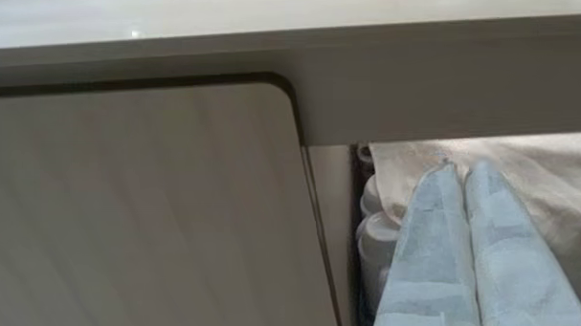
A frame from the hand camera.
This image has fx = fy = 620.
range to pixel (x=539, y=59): 42.9 cm
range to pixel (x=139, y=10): 50.1 cm
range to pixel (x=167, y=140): 50.5 cm
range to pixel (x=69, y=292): 64.4 cm
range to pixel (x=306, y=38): 44.3 cm
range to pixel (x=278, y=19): 45.7 cm
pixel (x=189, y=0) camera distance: 50.2 cm
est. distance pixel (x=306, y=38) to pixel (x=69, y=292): 36.9 cm
